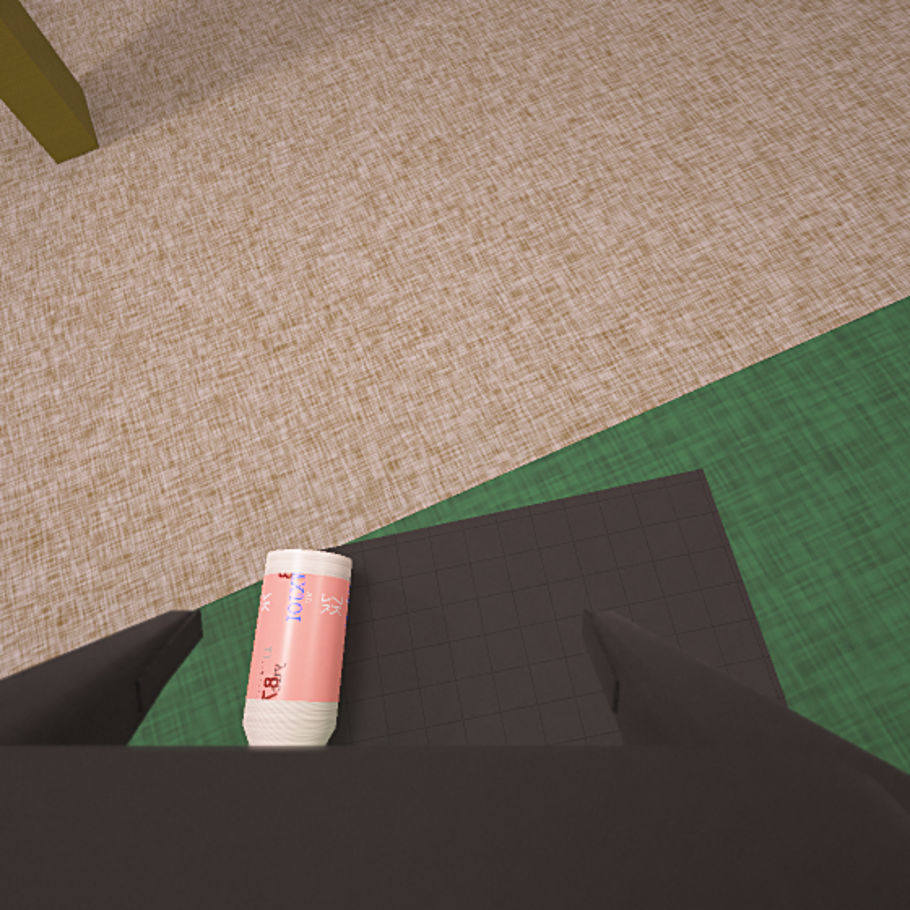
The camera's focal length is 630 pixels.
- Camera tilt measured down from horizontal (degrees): 69
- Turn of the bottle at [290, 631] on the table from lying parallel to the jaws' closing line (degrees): 88
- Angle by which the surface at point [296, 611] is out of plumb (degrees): 80
